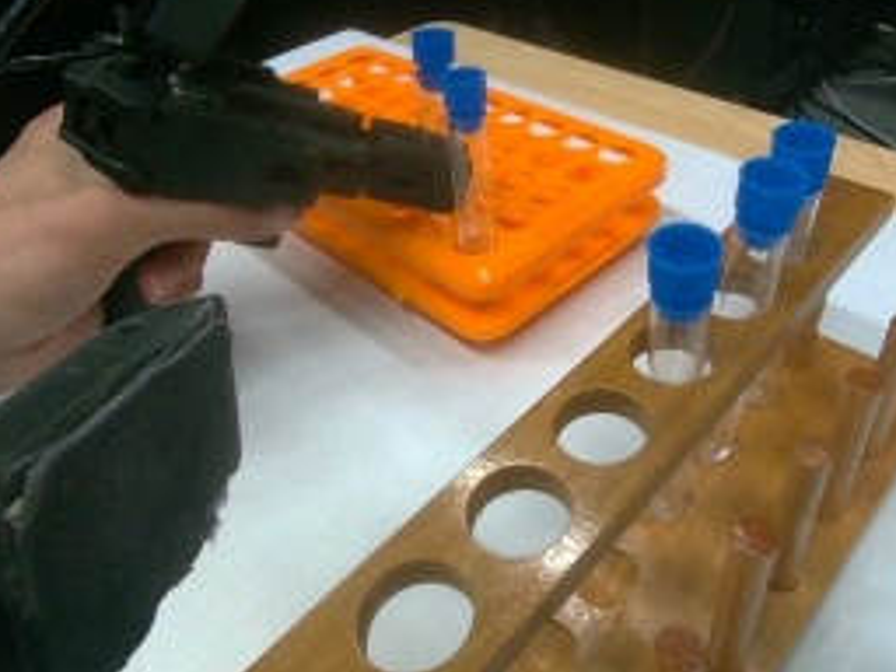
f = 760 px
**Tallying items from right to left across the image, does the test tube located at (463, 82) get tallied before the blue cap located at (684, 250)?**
no

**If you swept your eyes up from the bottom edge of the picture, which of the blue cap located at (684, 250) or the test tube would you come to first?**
the blue cap

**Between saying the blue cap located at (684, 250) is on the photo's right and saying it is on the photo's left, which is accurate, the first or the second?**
the first

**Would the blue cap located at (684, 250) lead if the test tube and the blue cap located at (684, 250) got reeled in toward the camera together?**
yes

